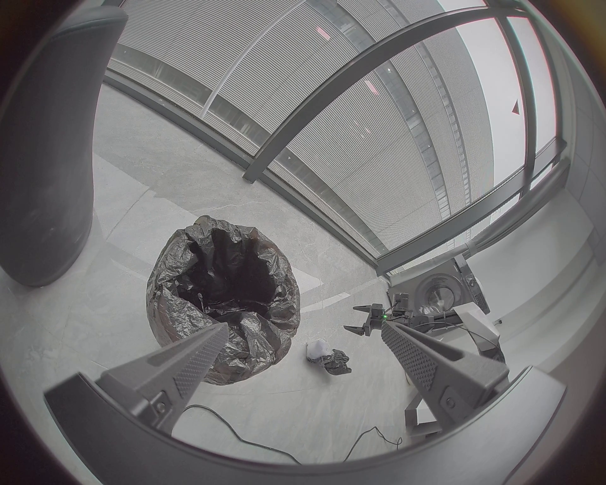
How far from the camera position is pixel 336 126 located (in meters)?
0.693

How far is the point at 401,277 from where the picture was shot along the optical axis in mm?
1570

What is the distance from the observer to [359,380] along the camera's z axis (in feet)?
1.984

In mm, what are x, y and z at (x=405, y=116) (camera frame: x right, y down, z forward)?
(505, -635, 616)

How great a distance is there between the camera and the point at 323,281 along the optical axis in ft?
2.707

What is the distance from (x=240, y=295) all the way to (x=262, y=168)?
2.082ft

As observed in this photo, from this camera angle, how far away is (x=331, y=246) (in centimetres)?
109.8

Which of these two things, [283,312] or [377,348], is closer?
[283,312]

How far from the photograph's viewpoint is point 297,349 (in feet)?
1.641

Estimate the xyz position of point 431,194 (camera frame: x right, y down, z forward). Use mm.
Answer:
(911, -347, 976)

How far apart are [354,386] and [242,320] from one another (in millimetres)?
697

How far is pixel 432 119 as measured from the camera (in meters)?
0.595

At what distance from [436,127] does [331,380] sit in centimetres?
131.7

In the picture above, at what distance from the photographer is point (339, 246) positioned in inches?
46.63

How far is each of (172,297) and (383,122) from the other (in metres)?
0.991

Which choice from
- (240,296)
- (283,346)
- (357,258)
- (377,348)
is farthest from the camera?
(357,258)

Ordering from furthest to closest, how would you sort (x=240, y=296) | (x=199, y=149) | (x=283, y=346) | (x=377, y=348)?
(x=377, y=348) > (x=199, y=149) > (x=240, y=296) > (x=283, y=346)

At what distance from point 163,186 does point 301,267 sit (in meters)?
0.637

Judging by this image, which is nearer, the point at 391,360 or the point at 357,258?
the point at 391,360

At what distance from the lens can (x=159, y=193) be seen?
15.81 inches

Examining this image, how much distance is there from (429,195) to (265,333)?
131.4cm

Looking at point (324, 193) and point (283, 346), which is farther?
point (324, 193)

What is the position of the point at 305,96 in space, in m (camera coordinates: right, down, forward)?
(0.005, -0.648, 0.575)
